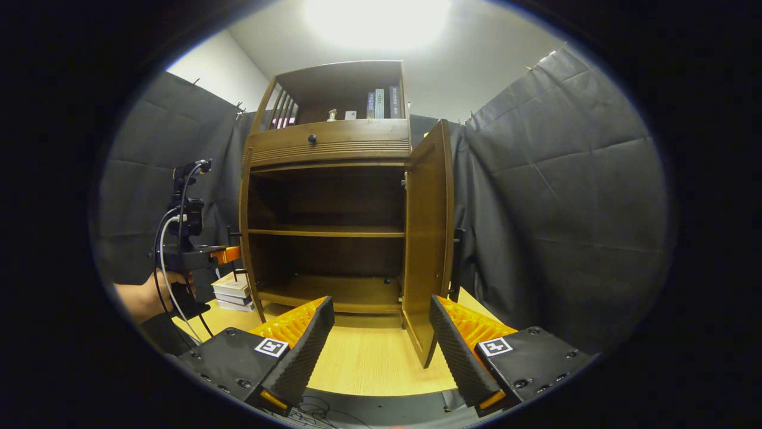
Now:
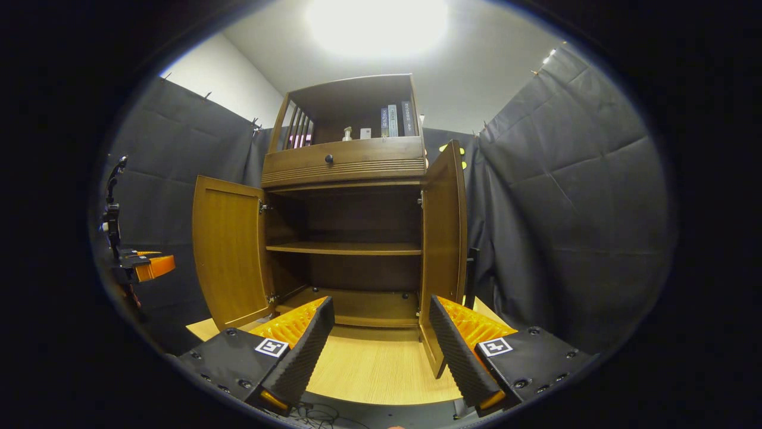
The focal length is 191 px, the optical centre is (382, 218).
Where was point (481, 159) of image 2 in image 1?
[465, 148]
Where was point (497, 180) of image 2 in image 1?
[480, 169]
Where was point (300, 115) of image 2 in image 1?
[285, 98]
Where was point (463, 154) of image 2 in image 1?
[449, 139]
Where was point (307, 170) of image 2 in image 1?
[289, 150]
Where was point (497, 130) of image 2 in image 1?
[483, 120]
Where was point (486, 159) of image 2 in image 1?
[470, 147]
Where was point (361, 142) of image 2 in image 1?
[345, 123]
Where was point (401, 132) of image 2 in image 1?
[387, 115]
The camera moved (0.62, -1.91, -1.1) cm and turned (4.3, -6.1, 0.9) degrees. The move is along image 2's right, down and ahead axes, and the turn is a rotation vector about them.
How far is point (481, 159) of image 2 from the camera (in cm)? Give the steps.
In image 1: (465, 148)
Lens distortion: too large to triangulate
Depth ~ 121.3 cm
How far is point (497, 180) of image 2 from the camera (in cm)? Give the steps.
In image 1: (480, 169)
Lens distortion: too large to triangulate
Depth ~ 103.9 cm
